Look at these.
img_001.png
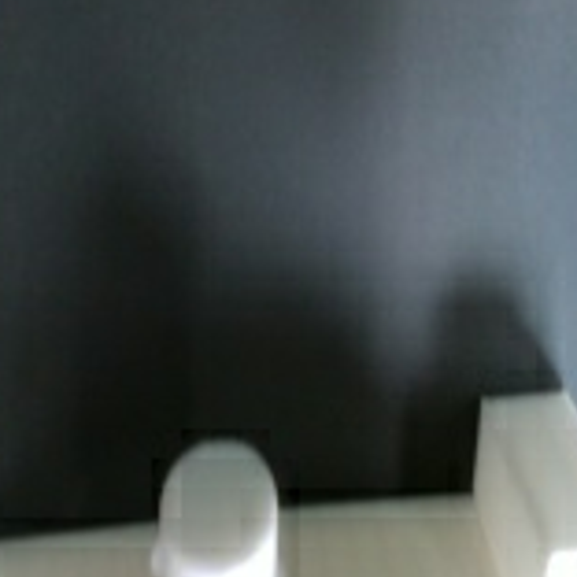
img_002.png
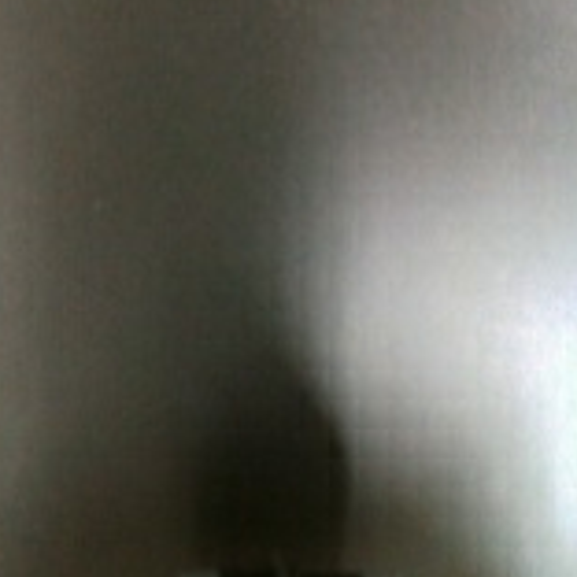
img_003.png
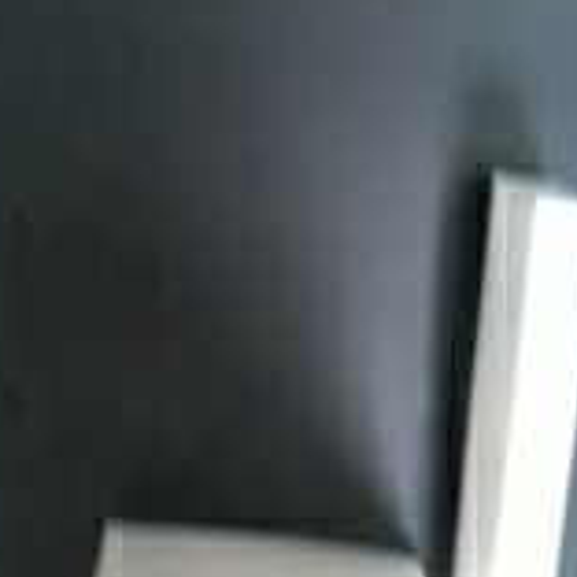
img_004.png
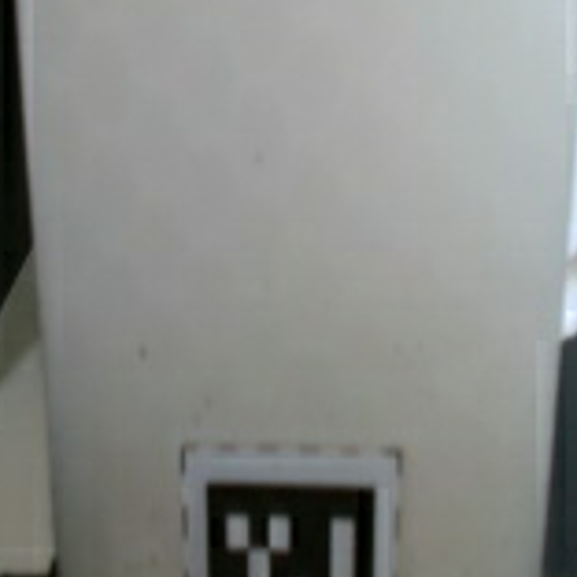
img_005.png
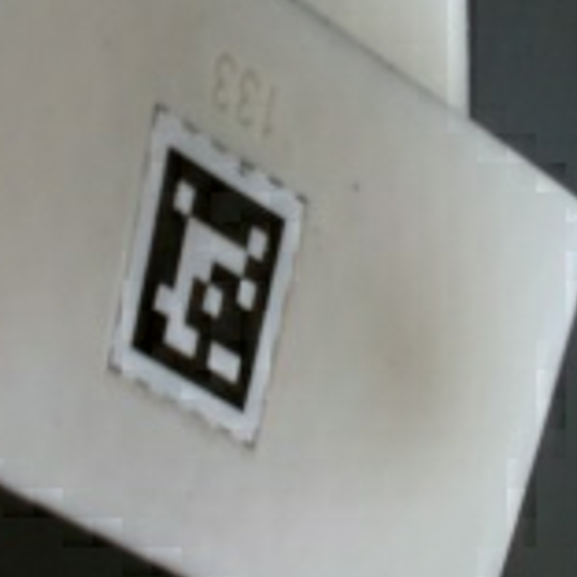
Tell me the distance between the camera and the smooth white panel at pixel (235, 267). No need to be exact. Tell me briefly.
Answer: About 9 cm from the camera.
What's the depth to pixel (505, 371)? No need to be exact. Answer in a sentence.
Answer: Pixel (505, 371) sits about 10 cm away.
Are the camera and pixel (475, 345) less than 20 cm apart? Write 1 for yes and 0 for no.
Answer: 1
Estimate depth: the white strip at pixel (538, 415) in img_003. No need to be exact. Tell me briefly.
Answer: Maybe 20 cm.
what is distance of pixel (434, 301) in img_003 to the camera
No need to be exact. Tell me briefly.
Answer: Depth: 22 cm.
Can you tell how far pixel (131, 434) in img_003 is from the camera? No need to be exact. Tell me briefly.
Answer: Estimated at 21 cm.
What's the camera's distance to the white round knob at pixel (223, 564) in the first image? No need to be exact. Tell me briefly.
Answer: Estimated at 9 cm.
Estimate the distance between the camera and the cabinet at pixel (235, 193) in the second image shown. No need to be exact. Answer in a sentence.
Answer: It's about 7 cm away.
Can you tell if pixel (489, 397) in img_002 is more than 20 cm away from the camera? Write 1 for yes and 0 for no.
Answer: 0
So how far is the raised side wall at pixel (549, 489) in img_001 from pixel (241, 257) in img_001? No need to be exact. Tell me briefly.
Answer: Estimated: 7 cm.
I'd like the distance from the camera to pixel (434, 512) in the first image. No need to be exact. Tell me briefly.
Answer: Roughly 14 cm from the viewpoint.
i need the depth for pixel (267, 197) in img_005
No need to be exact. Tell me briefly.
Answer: About 9 cm.
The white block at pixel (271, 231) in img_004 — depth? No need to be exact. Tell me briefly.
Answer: Estimated at 7 cm.
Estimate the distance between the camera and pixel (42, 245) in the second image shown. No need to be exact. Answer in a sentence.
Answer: I'd estimate 7 cm.
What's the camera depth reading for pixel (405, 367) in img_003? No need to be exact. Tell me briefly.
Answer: 22 cm from the camera.
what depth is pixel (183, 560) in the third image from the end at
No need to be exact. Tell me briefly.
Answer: Depth: 21 cm.
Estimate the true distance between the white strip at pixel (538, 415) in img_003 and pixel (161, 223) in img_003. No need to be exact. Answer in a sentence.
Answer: It comes to 13 cm.
